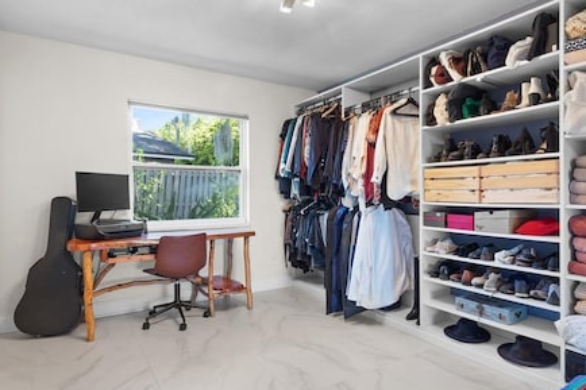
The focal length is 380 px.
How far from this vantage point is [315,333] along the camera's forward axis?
300 cm

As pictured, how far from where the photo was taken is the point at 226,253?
407cm

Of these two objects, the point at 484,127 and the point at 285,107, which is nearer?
the point at 484,127

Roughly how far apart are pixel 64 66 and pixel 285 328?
288 centimetres

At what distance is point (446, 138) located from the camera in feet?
9.74

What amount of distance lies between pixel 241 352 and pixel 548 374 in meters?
1.91

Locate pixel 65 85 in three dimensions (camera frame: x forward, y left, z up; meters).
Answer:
(3.39, 1.92, 0.93)

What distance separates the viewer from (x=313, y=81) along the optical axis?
4.36 meters

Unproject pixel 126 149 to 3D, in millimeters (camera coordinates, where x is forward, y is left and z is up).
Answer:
(3628, 1515, 424)

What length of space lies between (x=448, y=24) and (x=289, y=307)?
110 inches

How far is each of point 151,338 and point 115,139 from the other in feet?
5.82

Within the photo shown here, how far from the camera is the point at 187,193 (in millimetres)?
4041

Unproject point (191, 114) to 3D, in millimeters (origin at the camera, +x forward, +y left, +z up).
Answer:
(4018, 1034, 838)

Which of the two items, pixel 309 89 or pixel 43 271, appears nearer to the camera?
pixel 43 271

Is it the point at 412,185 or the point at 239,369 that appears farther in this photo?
the point at 412,185

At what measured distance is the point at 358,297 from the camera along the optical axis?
3.06m

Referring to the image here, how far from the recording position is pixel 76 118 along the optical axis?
3.43m

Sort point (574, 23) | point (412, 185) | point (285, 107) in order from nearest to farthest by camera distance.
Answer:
point (574, 23), point (412, 185), point (285, 107)

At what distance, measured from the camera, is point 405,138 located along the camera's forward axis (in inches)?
119

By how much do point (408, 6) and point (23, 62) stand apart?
3049 mm

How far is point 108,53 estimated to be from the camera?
354cm

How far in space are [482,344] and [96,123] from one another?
3.58m

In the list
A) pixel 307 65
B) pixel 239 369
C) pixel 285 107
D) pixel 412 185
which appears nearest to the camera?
pixel 239 369
